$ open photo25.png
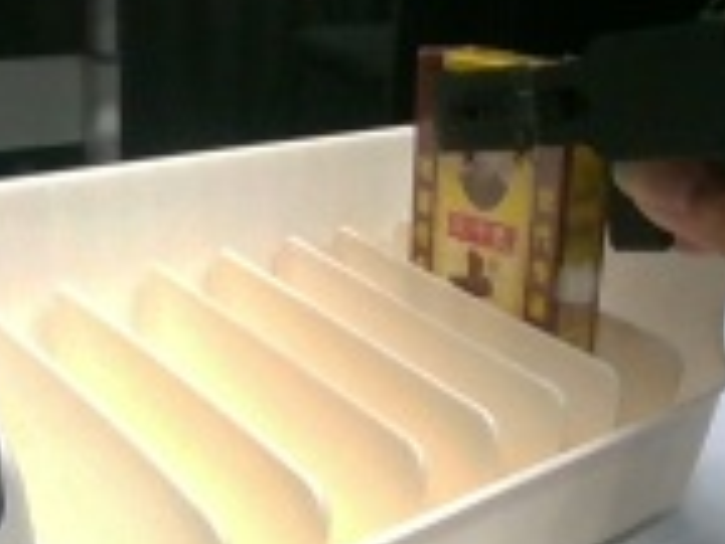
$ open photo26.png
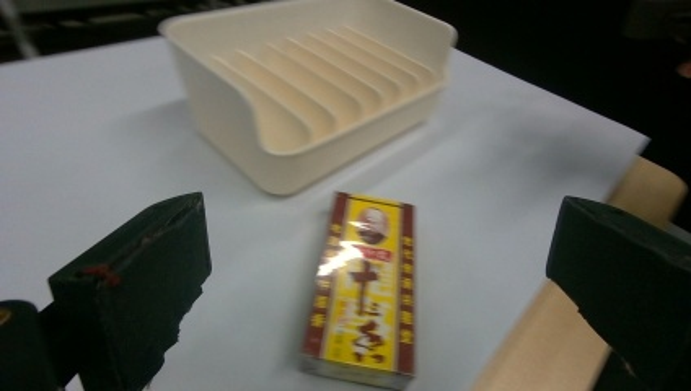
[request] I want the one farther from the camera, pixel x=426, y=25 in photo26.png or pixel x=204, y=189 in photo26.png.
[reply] Pixel x=426, y=25 in photo26.png is deeper.
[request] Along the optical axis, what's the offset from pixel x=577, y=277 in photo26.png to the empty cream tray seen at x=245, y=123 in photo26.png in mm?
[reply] Around 152 mm deeper.
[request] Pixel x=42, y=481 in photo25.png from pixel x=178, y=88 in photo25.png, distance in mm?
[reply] Estimated: 2294 mm.
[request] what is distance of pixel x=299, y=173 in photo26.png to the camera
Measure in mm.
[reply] 259 mm or so.
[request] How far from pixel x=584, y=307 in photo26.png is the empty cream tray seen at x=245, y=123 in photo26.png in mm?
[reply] Looks like 208 mm.
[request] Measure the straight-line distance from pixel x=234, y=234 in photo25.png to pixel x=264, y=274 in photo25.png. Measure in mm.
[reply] I get 29 mm.
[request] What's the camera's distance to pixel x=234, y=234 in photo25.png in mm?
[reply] Around 355 mm.
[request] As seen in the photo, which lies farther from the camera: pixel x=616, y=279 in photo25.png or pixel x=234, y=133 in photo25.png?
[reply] pixel x=234, y=133 in photo25.png
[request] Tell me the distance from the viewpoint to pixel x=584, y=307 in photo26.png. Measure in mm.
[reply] 78 mm or so.
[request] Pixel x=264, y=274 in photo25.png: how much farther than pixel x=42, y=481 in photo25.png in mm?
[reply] I'd say 47 mm.
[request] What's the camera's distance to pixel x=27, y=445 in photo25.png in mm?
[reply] Pixel x=27, y=445 in photo25.png sits about 288 mm away.
